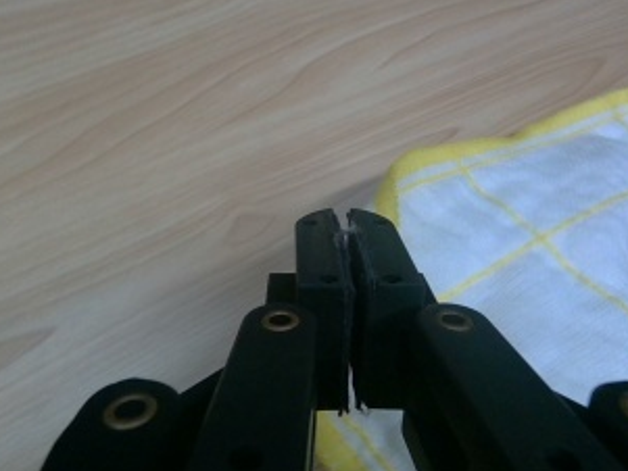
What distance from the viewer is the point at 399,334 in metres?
0.07

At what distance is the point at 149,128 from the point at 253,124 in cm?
4.4

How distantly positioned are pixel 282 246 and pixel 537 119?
134mm

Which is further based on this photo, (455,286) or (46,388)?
(455,286)

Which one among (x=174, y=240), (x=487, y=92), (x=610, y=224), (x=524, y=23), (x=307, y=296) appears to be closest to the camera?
(x=307, y=296)

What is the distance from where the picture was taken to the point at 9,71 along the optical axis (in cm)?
19.5

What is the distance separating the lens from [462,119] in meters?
0.20

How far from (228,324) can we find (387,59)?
148 millimetres

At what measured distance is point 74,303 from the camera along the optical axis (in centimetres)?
14.9

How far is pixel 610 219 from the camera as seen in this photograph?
185 millimetres

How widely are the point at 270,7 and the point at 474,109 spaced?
11.5 cm

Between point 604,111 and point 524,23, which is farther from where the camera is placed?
point 524,23

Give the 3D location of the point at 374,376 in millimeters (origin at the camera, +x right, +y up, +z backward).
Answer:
(10, -24, -77)

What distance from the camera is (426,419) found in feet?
0.23

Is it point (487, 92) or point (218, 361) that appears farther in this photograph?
point (487, 92)

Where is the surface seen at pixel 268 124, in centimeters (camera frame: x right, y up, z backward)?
(-2.0, 4.8, -19.3)

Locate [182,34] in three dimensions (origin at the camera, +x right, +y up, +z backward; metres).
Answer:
(-0.063, 0.097, -0.215)

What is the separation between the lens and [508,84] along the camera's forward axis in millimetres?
217

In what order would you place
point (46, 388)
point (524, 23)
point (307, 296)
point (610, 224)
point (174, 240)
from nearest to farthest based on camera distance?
point (307, 296)
point (46, 388)
point (174, 240)
point (610, 224)
point (524, 23)

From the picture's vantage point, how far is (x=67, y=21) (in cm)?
21.3

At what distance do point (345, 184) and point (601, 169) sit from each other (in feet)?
0.37

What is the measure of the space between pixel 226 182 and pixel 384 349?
0.12m

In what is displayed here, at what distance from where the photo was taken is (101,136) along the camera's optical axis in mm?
183
